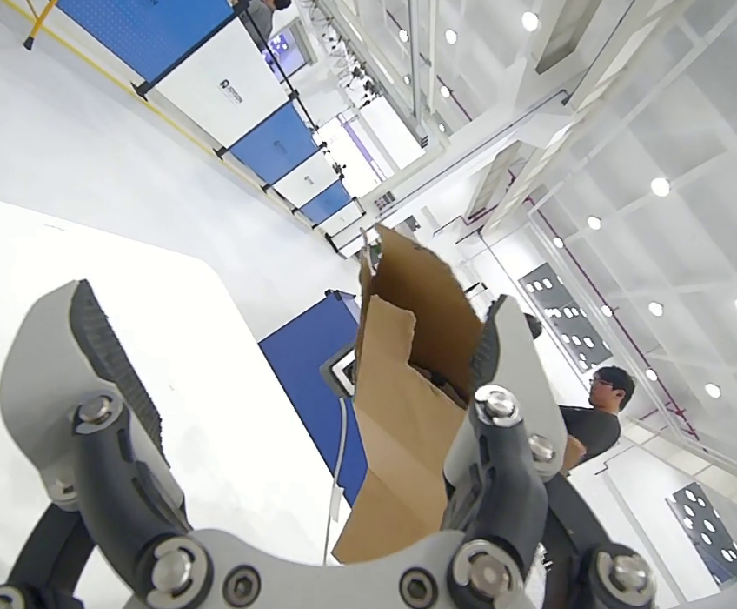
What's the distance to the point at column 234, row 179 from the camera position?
4.4 m.
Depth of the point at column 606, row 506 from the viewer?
6.5 m.
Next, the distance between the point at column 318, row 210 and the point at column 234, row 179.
2.2 m.
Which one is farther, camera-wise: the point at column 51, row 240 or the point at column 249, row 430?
The point at column 249, row 430.
